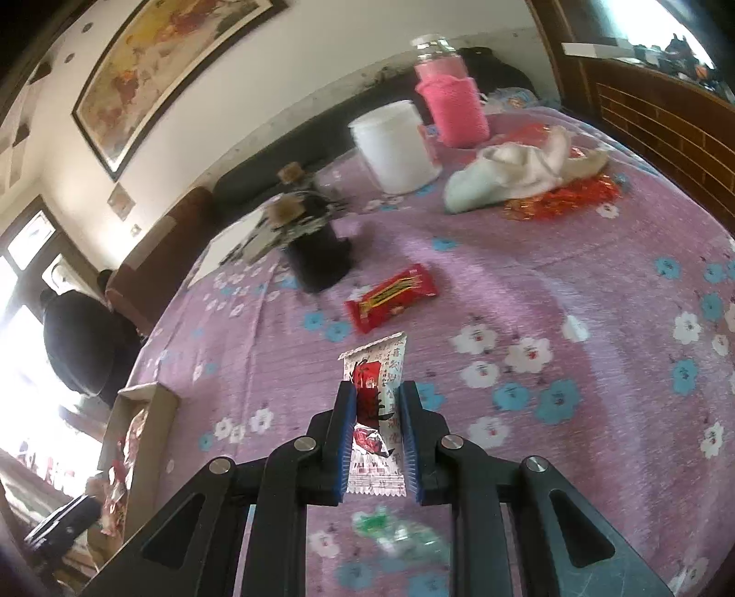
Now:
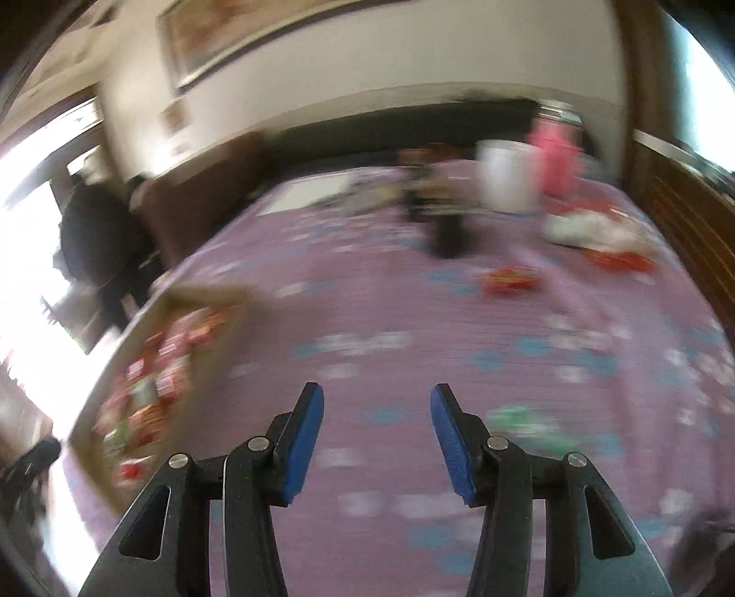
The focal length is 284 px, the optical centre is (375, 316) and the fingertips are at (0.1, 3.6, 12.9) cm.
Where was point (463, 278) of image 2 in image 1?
[338, 311]
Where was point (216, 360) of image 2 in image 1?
[148, 459]
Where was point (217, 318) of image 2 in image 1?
[146, 417]
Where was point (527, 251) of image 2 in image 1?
[414, 243]
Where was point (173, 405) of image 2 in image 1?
[126, 505]
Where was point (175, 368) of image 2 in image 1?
[130, 470]
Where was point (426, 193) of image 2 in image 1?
[281, 218]
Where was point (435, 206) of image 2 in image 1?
[295, 230]
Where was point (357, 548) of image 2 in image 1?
out of view
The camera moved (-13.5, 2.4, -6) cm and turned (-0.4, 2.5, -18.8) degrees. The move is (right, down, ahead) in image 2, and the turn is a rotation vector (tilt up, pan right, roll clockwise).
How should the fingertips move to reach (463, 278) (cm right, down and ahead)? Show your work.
In image 1: (338, 311)
Lens distortion: small
With the camera's turn undone = (338, 311) rotated by (0.4, -2.5, 18.8) degrees = (329, 295)
Parallax in x = 329 - 463 = -134 px
Pixels from centre = 329 - 375 = -46 px
Depth = (focal length · move right - pixels from centre · move ahead) / parallax = (284 · (-13.5) - (-46) · (-6)) / (-134) = (-3834 - 276) / (-134) = -4110 / (-134) = 30.7 cm
Right of the camera ≈ 9.9 cm
Down from the camera ≈ -4.3 cm
Offset = (right, down, depth) - fingertips = (9.9, -4.3, 30.7) - (0.1, 3.6, 12.9) = (9.8, -7.9, 17.8) cm
Is that point where the fingertips would close? no
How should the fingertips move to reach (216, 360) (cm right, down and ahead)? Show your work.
In image 1: (148, 459)
Lens distortion: too large to triangulate
Estimated depth ≈ 25.5 cm
Right of the camera ≈ -16.2 cm
Down from the camera ≈ 4.5 cm
Offset = (right, down, depth) - fingertips = (-16.2, 4.5, 25.5) - (0.1, 3.6, 12.9) = (-16.3, 0.9, 12.6) cm
Is that point where the fingertips would close? no
